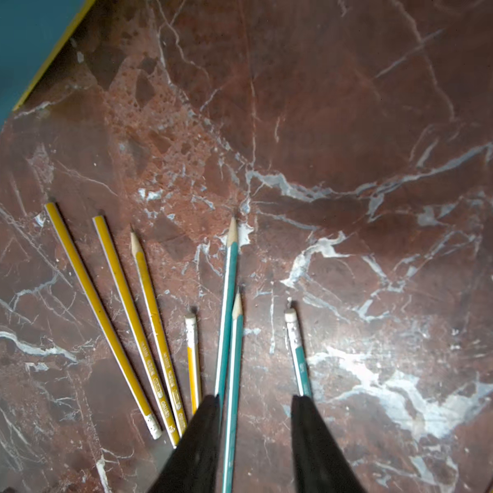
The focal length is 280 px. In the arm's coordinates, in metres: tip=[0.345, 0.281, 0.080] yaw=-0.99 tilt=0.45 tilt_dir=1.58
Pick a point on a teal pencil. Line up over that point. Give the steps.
Teal pencil: at (237, 302)
Going straight down, the gripper lands at: (301, 319)
Offset right in the image ≈ -0.038 m
Offset up in the image ≈ 0.004 m
Image right, in the arm's axes = (cos(yaw), sin(yaw)) = (cos(-0.99), sin(-0.99)) = (0.549, -0.836)
Image up, in the arm's axes = (-sin(yaw), cos(yaw)) = (0.836, 0.549)
Move = offset right * image right + offset up * image up = -0.038 * (0.549, -0.836) + 0.004 * (0.836, 0.549) = (-0.018, 0.034) m
New position = tip + move = (0.345, 0.281) + (-0.018, 0.034) = (0.327, 0.315) m
Distance to move = sqrt((-0.018)^2 + 0.034^2) = 0.038 m
Already lined up (within 0.02 m)? 0.038 >= 0.02, so no
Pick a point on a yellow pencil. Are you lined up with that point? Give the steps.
Yellow pencil: at (62, 231)
Going straight down, the gripper lands at: (301, 319)
Offset right in the image ≈ -0.182 m
Offset up in the image ≈ 0.034 m
Image right, in the arm's axes = (cos(yaw), sin(yaw)) = (cos(-0.99), sin(-0.99)) = (0.549, -0.836)
Image up, in the arm's axes = (-sin(yaw), cos(yaw)) = (0.836, 0.549)
Move = offset right * image right + offset up * image up = -0.182 * (0.549, -0.836) + 0.034 * (0.836, 0.549) = (-0.071, 0.171) m
New position = tip + move = (0.345, 0.281) + (-0.071, 0.171) = (0.274, 0.452) m
Distance to move = sqrt((-0.071)^2 + 0.171^2) = 0.185 m
Lined up (within 0.02 m)? 0.185 >= 0.02, so no
